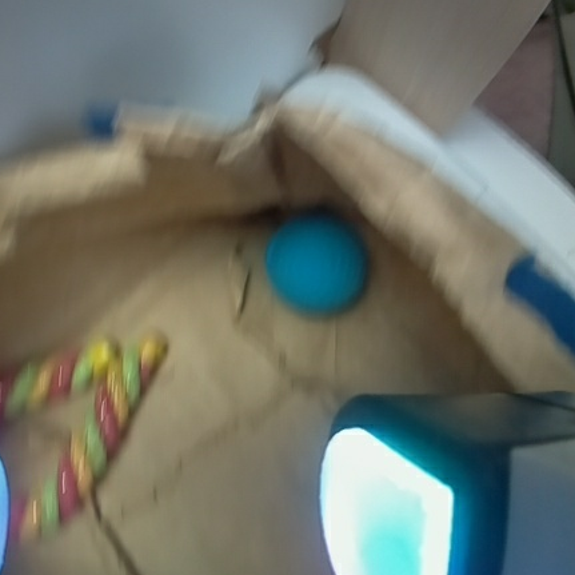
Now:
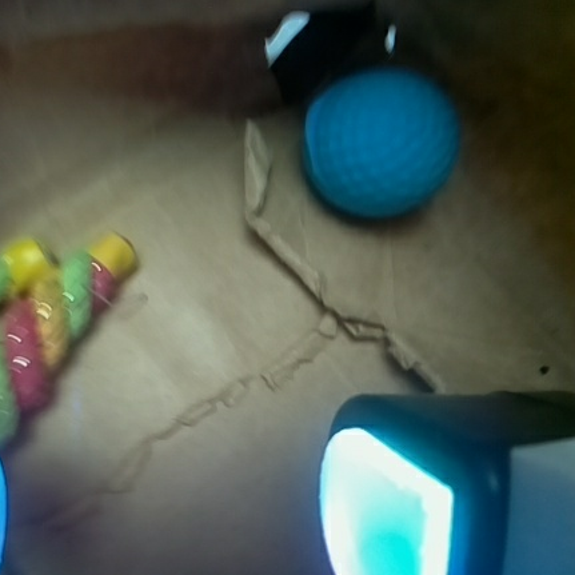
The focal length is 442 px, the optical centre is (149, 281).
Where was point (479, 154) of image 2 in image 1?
[401, 254]
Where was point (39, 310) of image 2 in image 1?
[112, 384]
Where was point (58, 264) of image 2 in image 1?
[121, 357]
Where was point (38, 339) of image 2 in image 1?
[112, 402]
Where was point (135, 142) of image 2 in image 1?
[162, 262]
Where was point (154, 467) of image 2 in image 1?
[183, 472]
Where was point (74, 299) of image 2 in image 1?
[131, 380]
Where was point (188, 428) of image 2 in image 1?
[202, 450]
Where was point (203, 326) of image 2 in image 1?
[210, 387]
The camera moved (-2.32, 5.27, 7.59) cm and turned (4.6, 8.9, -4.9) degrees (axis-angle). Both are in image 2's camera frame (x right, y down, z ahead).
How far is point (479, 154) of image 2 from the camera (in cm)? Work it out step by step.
Same point in image 1: (401, 254)
Lens distortion: too large to triangulate
Depth: about 13.2 cm
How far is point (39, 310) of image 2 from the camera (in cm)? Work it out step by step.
Same point in image 1: (112, 384)
Lens distortion: small
Without the rotation = (112, 384) rotated by (-4.6, -8.9, 4.9) degrees = (29, 419)
Disparity in y = 419 - 310 = 109 px
Pixels from centre = 419 - 281 = 138 px
Depth = (focal length * move down - pixels from centre * move ahead) / disparity = (442 * 5.27 - 138 * 7.59) / 109 = (2329.34 - 1047.42) / 109 = 1281.92 / 109 = 11.8 cm
